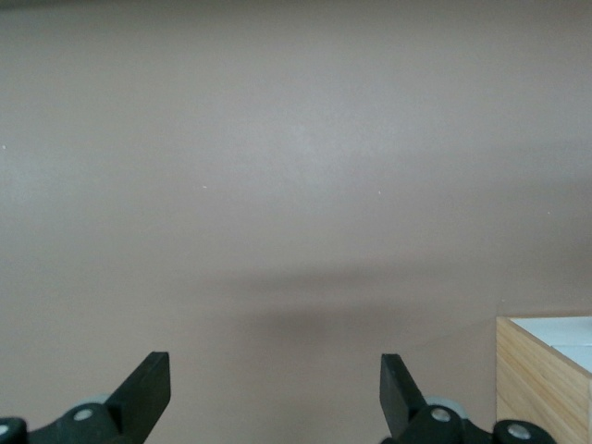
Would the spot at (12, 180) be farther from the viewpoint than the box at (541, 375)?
Yes.
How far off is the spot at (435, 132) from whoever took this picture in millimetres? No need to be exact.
535
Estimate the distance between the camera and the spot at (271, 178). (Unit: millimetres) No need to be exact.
558
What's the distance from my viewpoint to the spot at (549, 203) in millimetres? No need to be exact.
537
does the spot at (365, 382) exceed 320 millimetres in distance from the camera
Yes.
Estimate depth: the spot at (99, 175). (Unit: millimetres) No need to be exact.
574
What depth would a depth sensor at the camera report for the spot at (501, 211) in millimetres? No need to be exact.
542
